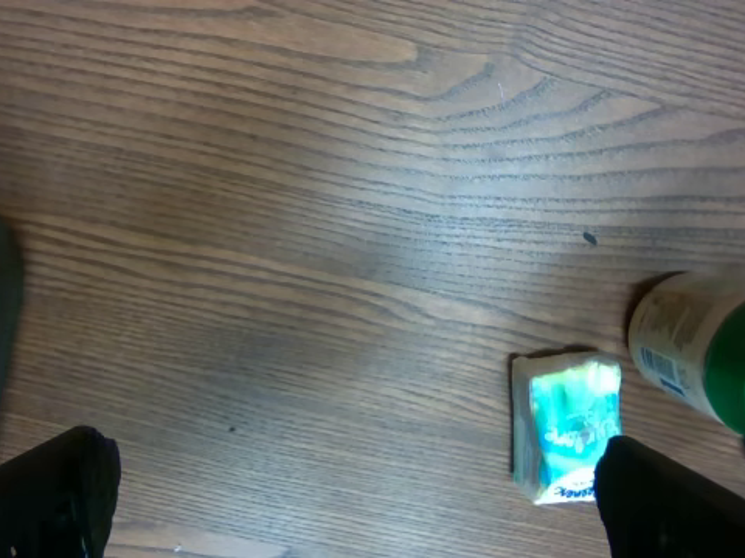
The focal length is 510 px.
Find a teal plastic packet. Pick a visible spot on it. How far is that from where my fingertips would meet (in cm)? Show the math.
Where the fingertips would meet: pixel (349, 459), depth ≈ 9.5 cm
Teal plastic packet: pixel (564, 385), depth ≈ 24.9 cm
Forward = object depth - fingertip depth = 24.9 - 9.5 = 15.4 cm
Right of the fingertips ≈ 10.5 cm
Down from the fingertips ≈ 1.8 cm
Total distance = √(forward² + right² + down²) = √(15.4² + 10.5² + 1.8²) = 18.7 cm
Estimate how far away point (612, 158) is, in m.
0.262
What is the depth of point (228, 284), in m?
0.265
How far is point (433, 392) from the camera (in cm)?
27.8
